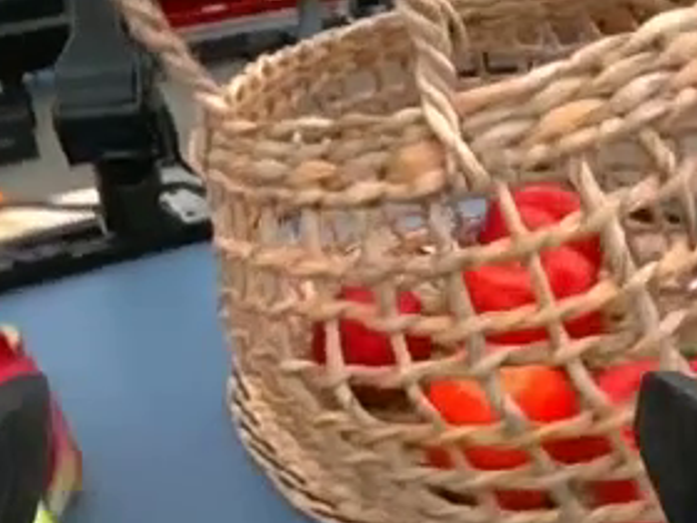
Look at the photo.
Q: Does pixel 531,287 lie farther from the camera than pixel 272,471? Return a boolean.
A: False
Q: For pixel 18,133 and pixel 484,489, which is farther from the camera?
A: Pixel 18,133.
Q: Figure out whether pixel 486,295 or pixel 108,113 is nearer the camera.
A: Pixel 486,295.
Q: How far would I have to move to get from pixel 18,133 to pixel 406,409 in a straight line? I need it in inches.
A: 131.5 inches.
Q: How far into the scene is pixel 406,409, counting from the camera? I need it in inches.
A: 11.9 inches.
